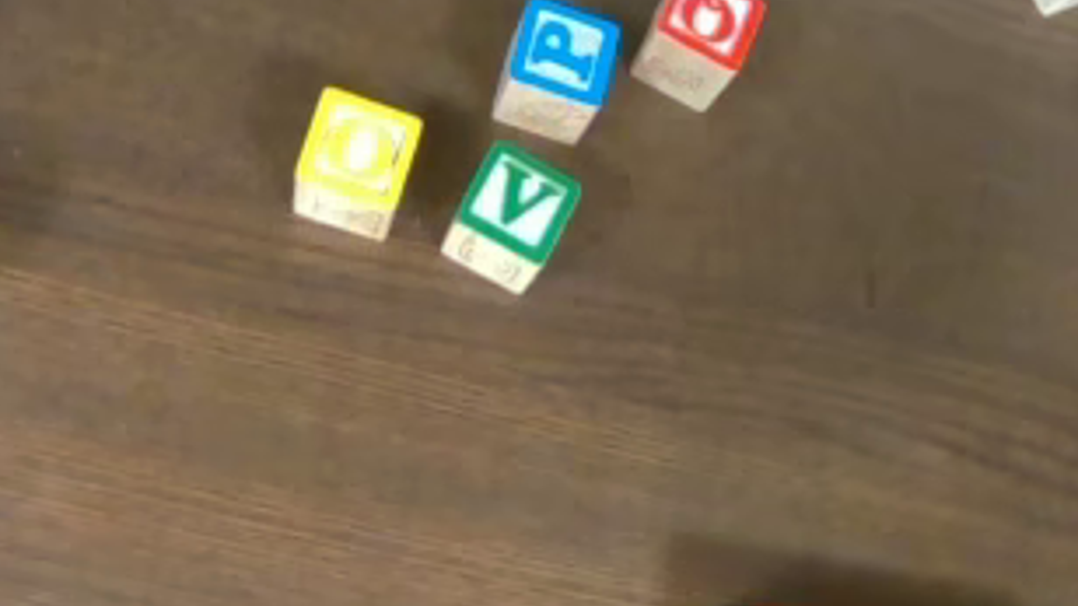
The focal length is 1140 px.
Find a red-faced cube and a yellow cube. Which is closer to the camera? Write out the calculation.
Red-faced cube: at (708, 15), depth ≈ 36.8 cm
Yellow cube: at (358, 148), depth ≈ 32.9 cm
Comparison: 32.9 < 36.8
Closer to the camera: yellow cube
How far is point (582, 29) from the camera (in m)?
0.355
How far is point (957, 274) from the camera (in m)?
0.408
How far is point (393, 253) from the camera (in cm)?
35.7
